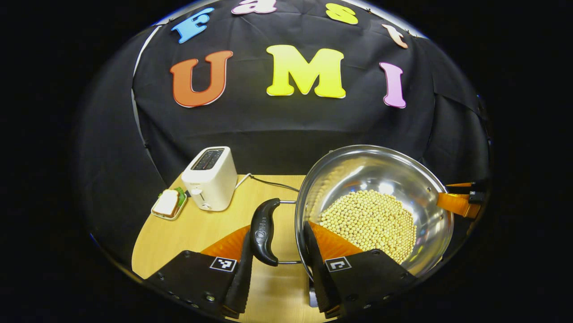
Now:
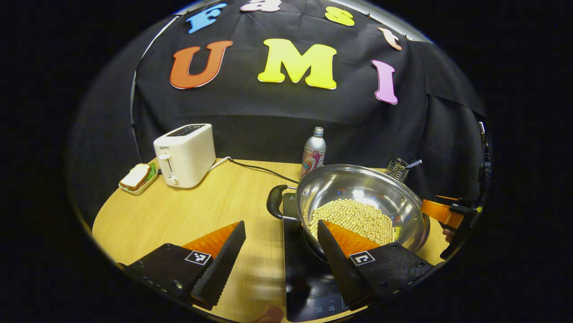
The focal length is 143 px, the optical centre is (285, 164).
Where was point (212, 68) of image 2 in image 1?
[217, 84]
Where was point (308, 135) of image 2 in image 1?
[321, 146]
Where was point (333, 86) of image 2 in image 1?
[342, 94]
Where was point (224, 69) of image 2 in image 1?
[230, 84]
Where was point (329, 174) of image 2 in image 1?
moved
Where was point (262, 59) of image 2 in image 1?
[268, 70]
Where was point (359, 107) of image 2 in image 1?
[369, 114]
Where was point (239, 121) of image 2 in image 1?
[254, 137]
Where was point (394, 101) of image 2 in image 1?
[402, 105]
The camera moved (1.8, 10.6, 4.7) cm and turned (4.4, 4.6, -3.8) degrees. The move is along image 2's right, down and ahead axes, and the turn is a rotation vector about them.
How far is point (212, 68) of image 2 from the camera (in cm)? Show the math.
Same point in image 1: (217, 84)
Lens distortion: too large to triangulate
Depth ≈ 41.7 cm
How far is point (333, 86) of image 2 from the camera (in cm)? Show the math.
Same point in image 1: (342, 94)
Lens distortion: too large to triangulate
Depth ≈ 53.2 cm
